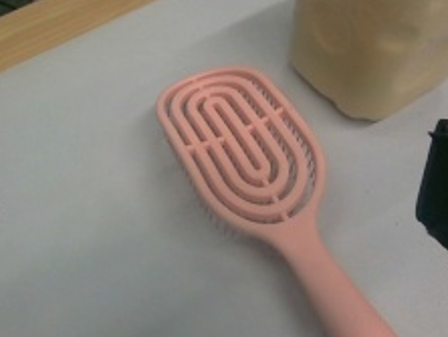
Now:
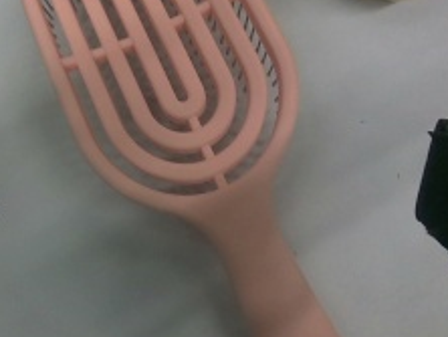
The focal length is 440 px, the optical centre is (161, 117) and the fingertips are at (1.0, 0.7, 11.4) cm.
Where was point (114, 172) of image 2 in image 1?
[221, 208]
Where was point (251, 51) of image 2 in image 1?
[295, 141]
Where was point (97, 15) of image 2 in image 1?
[202, 124]
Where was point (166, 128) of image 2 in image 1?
[250, 184]
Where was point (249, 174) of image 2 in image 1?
[301, 212]
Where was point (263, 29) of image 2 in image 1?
[301, 128]
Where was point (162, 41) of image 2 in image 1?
[242, 137]
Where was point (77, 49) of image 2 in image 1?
[194, 141]
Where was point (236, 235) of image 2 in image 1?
[299, 249]
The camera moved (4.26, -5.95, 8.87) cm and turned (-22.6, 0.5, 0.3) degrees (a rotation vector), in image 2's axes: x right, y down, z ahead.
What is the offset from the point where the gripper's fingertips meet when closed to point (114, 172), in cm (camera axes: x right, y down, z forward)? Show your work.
Same point in image 1: (221, 208)
Lens distortion: small
Without the rotation = (221, 208) rotated by (22.6, -0.5, -0.3) degrees = (217, 32)
Shift in y = 32 - 172 = -140 px
Pixels from centre = 32 - 117 = -85 px
Depth = (focal length · move down - pixels from centre · move ahead) / shift = (440 · (-5.95) - (-85) · 8.87) / (-140) = (-2618 - (-753.95)) / (-140) = -1864.05 / (-140) = 13.3 cm
Right of the camera = (x - centre x) · depth / focal length = (114 - 161) · 13.3 / 440 = -1.4 cm
Down from the camera = (y - centre y) · depth / focal length = (172 - 117) · 13.3 / 440 = 1.7 cm
Offset = (right, down, depth) - fingertips = (-1.4, 1.7, 13.3) - (1.0, 0.7, 11.4) = (-2.4, 1.0, 1.9) cm
Between the fingers? no
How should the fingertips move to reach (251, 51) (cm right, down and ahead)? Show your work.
Same point in image 1: (295, 141)
Lens distortion: small
Without the rotation = (295, 141) rotated by (22.6, -0.5, -0.3) degrees = (298, -39)
Shift in y = -39 - 51 = -90 px
Pixels from centre = -39 - 117 = -156 px
Depth = (focal length · move down - pixels from centre · move ahead) / shift = (440 · (-5.95) - (-156) · 8.87) / (-90) = (-2618 - (-1383.72)) / (-90) = -1234.28 / (-90) = 13.7 cm
Right of the camera = (x - centre x) · depth / focal length = (251 - 161) · 13.7 / 440 = 2.8 cm
Down from the camera = (y - centre y) · depth / focal length = (51 - 117) · 13.7 / 440 = -2.1 cm
Offset = (right, down, depth) - fingertips = (2.8, -2.1, 13.7) - (1.0, 0.7, 11.4) = (1.8, -2.8, 2.3) cm
Between the fingers? no
